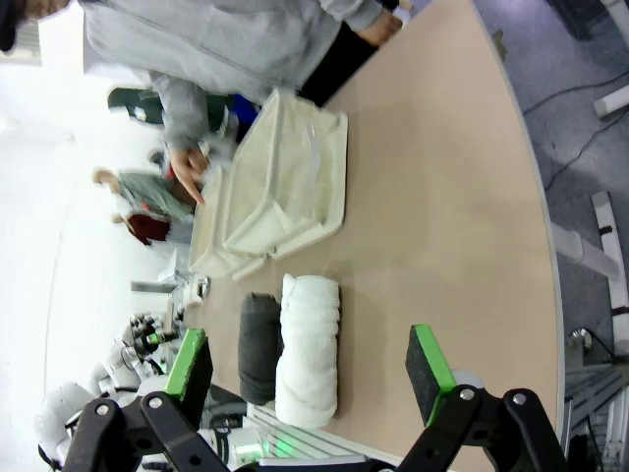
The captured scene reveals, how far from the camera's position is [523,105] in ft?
3.860

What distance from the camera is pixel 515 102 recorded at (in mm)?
307

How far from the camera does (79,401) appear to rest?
842 mm

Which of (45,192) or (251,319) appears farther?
(45,192)

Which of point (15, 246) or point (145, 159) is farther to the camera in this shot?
point (145, 159)

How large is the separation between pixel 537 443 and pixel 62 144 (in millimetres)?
6066

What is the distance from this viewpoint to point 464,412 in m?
0.085

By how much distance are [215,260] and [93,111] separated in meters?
4.715

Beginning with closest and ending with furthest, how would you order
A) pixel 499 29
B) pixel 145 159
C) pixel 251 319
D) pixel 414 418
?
pixel 414 418
pixel 251 319
pixel 499 29
pixel 145 159

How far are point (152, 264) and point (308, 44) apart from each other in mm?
4741

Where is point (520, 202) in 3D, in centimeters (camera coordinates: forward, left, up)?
(28.6, -18.7, 3.7)

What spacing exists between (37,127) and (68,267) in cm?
221.4

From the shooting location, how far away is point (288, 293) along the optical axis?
50.8 centimetres

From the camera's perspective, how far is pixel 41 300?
146.27 inches

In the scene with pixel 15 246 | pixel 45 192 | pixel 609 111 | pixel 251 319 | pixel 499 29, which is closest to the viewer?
pixel 251 319

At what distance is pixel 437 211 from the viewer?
1.245 feet

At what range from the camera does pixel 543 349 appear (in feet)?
0.786

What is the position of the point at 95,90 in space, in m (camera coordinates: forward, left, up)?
(3.629, 2.789, 1.932)

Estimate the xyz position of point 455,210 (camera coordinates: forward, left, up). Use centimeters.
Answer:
(35.7, -14.9, 3.4)

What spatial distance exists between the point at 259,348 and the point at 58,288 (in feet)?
15.469

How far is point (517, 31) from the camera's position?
47.20 inches

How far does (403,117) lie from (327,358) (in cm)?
34.6

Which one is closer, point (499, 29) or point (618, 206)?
point (618, 206)
